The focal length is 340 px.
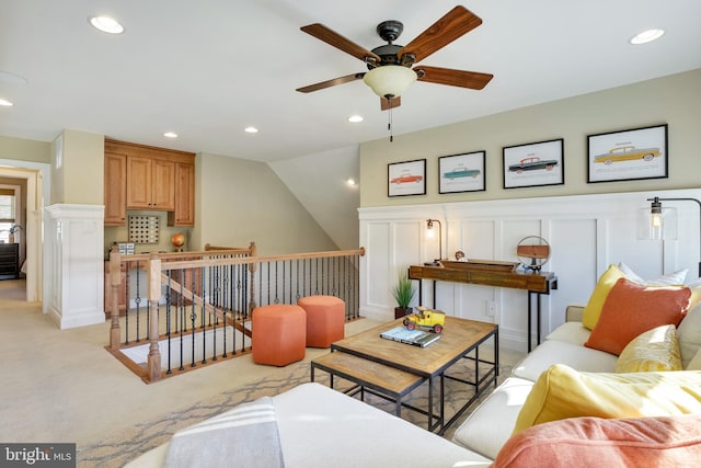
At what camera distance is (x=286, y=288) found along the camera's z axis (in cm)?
669

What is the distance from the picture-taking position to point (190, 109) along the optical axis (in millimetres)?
3398

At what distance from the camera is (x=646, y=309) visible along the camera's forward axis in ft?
5.73

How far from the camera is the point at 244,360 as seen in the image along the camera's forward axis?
309cm

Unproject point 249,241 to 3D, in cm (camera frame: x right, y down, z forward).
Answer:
(-180, 14, 600)

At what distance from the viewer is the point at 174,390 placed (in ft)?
8.19

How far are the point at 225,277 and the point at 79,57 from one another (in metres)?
2.21

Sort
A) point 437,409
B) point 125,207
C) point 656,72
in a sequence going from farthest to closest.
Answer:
point 125,207 → point 656,72 → point 437,409

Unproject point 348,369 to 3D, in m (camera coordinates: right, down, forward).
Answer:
(-0.01, 0.73, 1.80)

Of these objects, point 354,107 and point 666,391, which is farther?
point 354,107

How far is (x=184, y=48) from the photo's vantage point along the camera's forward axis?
88.4 inches

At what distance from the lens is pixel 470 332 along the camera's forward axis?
7.72 ft

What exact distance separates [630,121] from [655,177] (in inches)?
20.1

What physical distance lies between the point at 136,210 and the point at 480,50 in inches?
200

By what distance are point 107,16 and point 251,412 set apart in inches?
88.2

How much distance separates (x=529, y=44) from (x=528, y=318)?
2222 millimetres

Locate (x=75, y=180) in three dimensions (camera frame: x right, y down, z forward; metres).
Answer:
(-3.33, -0.65, 4.07)

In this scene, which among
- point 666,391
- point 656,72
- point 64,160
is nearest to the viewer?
point 666,391

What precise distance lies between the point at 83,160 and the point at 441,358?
465 cm

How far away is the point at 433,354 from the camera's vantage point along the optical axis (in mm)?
1937

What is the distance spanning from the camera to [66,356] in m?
3.15

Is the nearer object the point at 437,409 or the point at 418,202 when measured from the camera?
the point at 437,409

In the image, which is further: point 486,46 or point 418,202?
point 418,202
